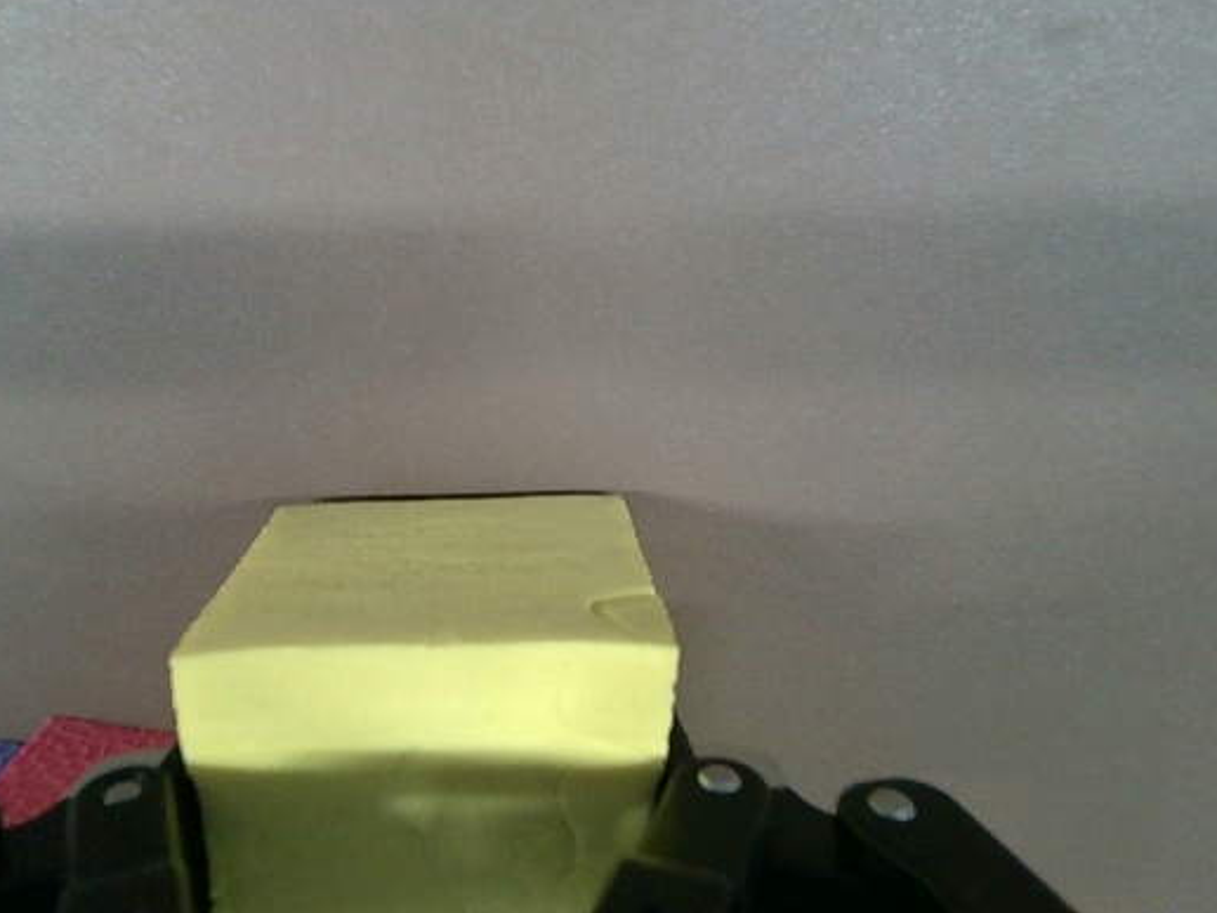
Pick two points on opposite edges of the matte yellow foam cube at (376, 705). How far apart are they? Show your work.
Real span ≈ 6.3 cm
Edges: (175, 705), (671, 705)
Apparent span = 671 − 175 = 496 px
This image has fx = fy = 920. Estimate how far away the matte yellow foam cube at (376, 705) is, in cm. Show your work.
Depth = focal length × real span ÷ apparent span = 920 × 6.3 ÷ 496 = 11.7 cm
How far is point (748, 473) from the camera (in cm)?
16.9
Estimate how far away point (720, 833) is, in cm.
10.2
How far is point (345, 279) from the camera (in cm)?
16.5
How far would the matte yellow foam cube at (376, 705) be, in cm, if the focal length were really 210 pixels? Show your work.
Depth = focal length × real span ÷ apparent span = 210 × 6.3 ÷ 496 = 2.7 cm
